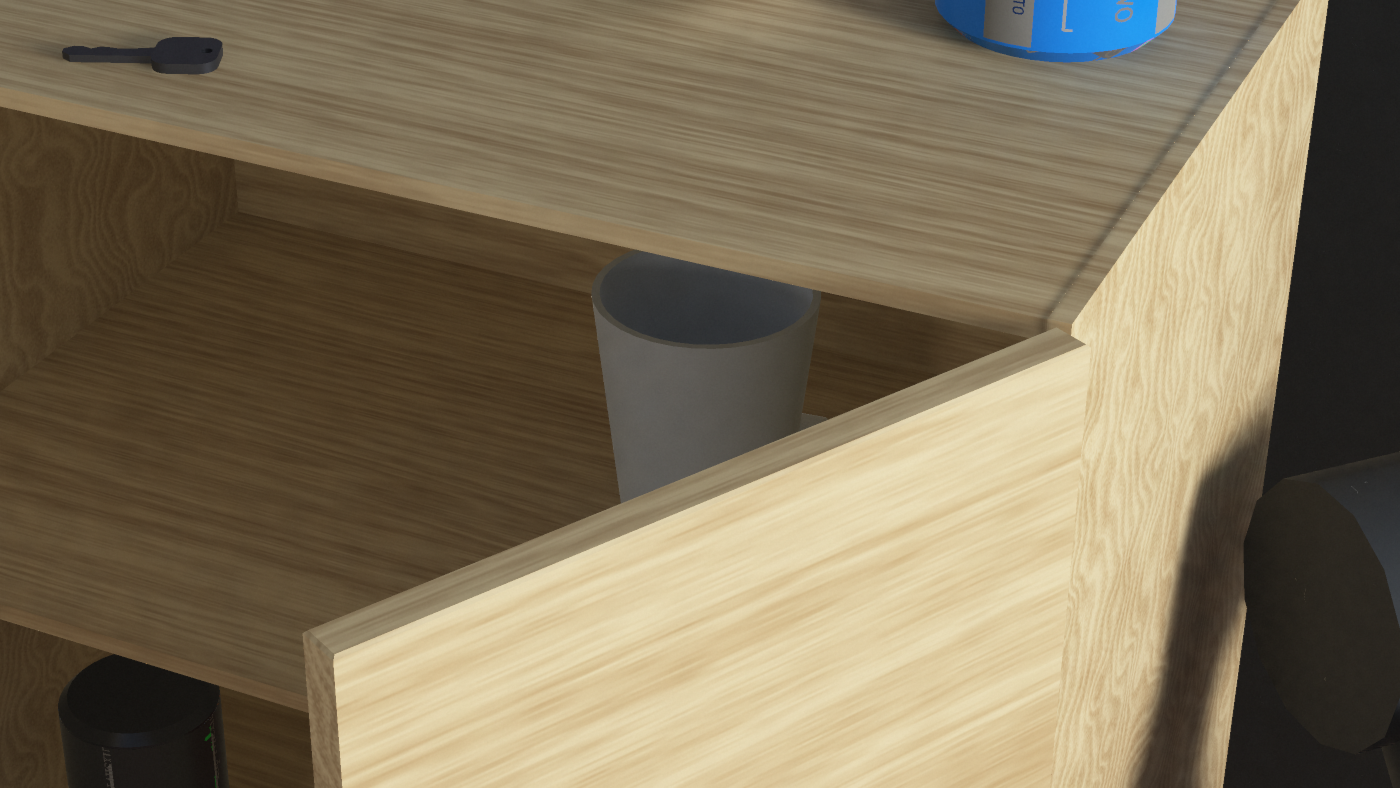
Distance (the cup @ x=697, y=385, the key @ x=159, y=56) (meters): 0.220
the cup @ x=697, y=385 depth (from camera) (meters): 0.997
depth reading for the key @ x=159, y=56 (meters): 0.933
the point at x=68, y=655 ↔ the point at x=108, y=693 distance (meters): 0.124
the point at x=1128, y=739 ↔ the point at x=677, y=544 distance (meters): 0.348
